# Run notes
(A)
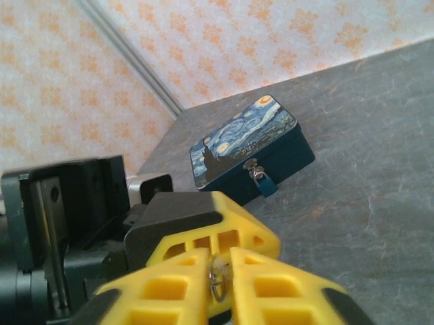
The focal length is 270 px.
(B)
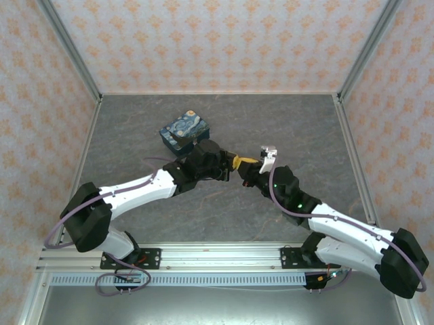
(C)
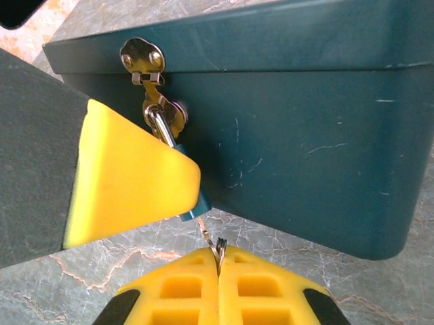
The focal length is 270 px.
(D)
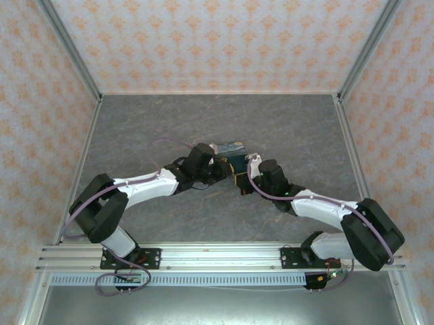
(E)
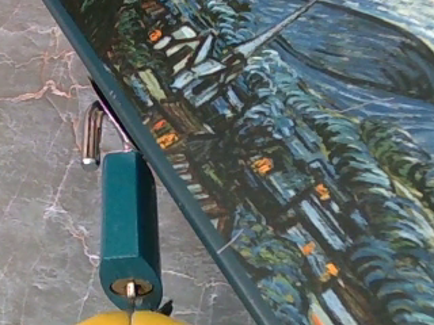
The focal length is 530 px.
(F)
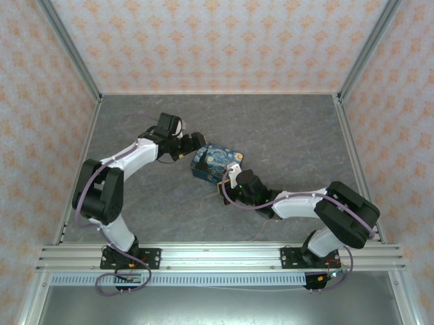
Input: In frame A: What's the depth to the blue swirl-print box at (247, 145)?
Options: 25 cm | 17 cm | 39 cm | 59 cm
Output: 39 cm
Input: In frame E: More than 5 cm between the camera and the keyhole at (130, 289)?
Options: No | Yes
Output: Yes
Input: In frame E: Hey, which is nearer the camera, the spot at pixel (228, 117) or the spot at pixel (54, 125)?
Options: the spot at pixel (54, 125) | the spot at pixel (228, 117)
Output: the spot at pixel (228, 117)
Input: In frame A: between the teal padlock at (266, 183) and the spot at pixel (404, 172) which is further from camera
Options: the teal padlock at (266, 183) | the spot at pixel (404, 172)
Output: the teal padlock at (266, 183)
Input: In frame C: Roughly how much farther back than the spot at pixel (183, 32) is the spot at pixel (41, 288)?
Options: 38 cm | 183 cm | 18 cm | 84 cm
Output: 18 cm
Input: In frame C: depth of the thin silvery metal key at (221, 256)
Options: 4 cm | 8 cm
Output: 8 cm
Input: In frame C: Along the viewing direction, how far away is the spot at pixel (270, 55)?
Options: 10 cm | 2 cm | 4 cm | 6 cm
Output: 6 cm
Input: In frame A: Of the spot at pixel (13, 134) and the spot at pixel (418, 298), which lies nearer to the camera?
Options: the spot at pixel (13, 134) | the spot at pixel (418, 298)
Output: the spot at pixel (418, 298)
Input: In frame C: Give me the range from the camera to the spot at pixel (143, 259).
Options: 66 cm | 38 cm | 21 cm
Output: 21 cm
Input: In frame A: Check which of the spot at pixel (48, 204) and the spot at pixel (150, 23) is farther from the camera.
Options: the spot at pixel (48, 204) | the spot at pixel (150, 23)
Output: the spot at pixel (150, 23)
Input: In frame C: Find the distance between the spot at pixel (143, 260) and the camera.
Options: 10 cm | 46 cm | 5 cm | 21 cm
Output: 21 cm
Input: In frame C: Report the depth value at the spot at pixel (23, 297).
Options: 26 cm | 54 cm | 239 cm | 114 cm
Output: 26 cm
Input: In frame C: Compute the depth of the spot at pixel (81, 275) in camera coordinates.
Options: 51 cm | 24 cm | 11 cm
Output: 24 cm
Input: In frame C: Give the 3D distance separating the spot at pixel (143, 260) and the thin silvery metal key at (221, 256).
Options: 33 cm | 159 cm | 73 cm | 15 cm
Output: 15 cm
